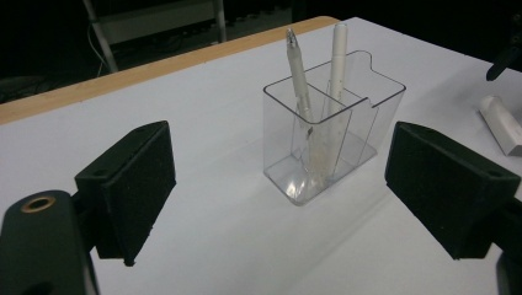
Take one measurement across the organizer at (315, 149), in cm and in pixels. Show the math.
Physical size: about 14.6 cm
Opposite edges: (264, 160), (384, 76)
Apparent size = sqrt((384 - 264)^2 + (160 - 76)^2) = 146 px
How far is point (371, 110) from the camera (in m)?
0.225
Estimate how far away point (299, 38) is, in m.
0.547
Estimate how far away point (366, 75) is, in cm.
27.8
